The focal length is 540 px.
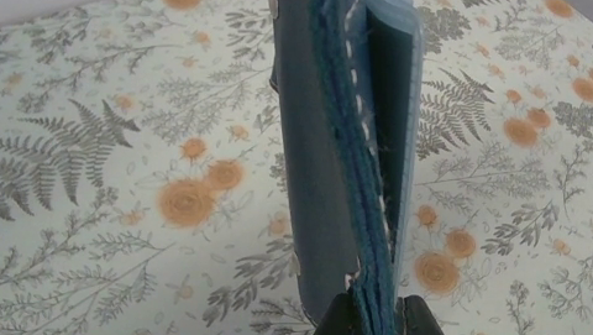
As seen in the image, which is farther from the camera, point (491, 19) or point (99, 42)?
point (491, 19)

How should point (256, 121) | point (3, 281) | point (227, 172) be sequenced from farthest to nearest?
point (256, 121) > point (227, 172) > point (3, 281)

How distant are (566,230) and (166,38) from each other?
451 millimetres

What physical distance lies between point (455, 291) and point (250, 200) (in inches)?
7.56

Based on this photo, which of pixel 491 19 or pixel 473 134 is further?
pixel 491 19

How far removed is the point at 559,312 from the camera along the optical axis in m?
0.45

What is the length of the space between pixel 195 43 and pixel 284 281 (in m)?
0.28

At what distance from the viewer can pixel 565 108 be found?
1.987 feet

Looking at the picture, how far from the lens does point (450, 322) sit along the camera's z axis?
43.3 centimetres

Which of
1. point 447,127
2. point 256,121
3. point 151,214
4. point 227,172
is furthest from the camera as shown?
point 447,127

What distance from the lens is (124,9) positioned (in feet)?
1.92

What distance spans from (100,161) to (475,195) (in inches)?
13.45

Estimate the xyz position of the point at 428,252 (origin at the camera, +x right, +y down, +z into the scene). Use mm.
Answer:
(117, 75, 467)

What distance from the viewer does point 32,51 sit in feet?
1.75

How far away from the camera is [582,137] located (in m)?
0.58

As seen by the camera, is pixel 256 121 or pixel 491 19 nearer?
pixel 256 121

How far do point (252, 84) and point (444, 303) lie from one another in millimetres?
281

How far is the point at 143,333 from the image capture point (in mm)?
400

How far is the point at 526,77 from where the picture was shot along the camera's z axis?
2.065 feet

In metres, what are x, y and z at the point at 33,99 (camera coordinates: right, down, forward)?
(-0.228, -0.061, 0.502)

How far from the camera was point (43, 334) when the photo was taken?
0.39m

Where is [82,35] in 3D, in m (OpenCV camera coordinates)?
(-0.210, -0.132, 0.555)

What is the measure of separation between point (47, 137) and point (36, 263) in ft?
0.38
